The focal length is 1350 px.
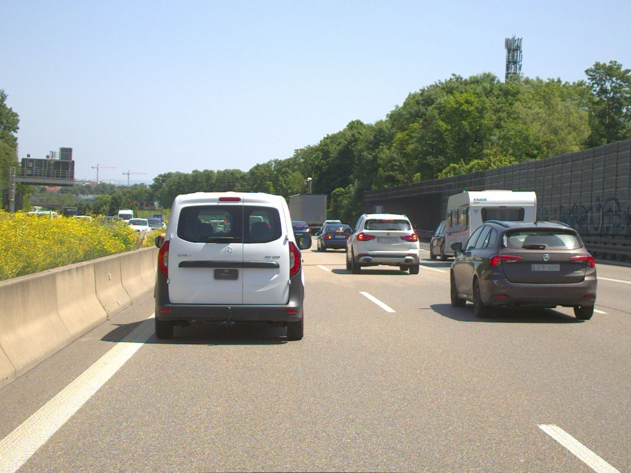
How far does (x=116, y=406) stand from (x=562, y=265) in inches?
384

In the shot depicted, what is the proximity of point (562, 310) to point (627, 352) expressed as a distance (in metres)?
4.24

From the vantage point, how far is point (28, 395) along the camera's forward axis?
1126 cm

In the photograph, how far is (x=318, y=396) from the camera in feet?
37.6

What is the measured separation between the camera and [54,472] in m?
7.99

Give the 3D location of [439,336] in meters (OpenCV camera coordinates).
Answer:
(1.61, 1.28, 17.51)

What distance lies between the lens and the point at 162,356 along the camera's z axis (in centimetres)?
1467

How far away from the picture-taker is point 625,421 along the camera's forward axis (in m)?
10.3

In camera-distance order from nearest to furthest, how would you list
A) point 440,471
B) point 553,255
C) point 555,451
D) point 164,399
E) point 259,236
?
point 440,471
point 555,451
point 164,399
point 259,236
point 553,255

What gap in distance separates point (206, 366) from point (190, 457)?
5.13 m

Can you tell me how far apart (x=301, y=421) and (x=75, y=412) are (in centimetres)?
180

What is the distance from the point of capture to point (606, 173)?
61445 mm

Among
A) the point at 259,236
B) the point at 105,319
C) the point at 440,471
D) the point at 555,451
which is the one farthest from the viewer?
the point at 105,319

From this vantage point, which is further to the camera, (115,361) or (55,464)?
(115,361)

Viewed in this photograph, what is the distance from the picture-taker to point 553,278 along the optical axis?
62.6 feet

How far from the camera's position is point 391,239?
36.1 metres

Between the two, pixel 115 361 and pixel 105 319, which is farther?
pixel 105 319

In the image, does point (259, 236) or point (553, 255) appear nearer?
point (259, 236)

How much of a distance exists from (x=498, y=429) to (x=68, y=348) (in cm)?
611

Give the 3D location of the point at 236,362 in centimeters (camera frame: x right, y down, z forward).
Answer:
(-84, 131, 1424)

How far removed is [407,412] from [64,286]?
600cm

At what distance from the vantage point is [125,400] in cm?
1109

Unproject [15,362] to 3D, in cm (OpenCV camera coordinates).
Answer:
(-268, 112, 1205)
